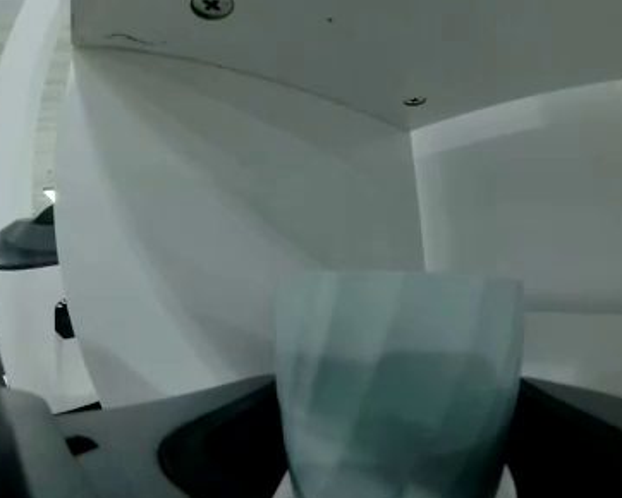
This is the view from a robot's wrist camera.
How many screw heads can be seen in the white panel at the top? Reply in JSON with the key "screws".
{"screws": 2}

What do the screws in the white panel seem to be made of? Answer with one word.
Metal

From this vantage point, how far off is the shelf at column 578, row 191? Use a full sentence.
Measured from the camera, the shelf at column 578, row 191 is 0.111 meters away.

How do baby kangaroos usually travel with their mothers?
They ride in their mother's pouch.

Is it the case that the surface at column 413, row 358 is closer to the camera than the surface at column 411, row 200? True or false?
true

The cup at column 397, row 421 is how far from the camera? Use a full sentence.
From the viewpoint of this photo, the cup at column 397, row 421 is 0.059 meters away.

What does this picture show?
A pale blue-green cup is held by a dark gripper in front of a white piece of furniture with screws in its panel.

